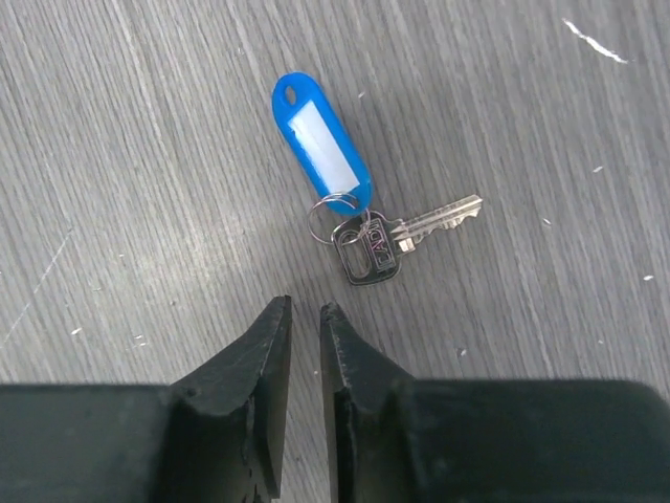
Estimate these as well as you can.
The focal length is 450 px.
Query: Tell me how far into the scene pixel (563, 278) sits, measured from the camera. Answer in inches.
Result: 6.4 inches
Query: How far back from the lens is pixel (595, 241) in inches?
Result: 6.4 inches
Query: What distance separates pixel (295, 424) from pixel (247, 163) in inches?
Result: 3.7 inches
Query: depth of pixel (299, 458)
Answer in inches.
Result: 6.4 inches
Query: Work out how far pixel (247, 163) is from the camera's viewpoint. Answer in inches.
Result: 6.0 inches
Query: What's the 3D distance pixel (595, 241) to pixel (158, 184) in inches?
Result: 6.0 inches
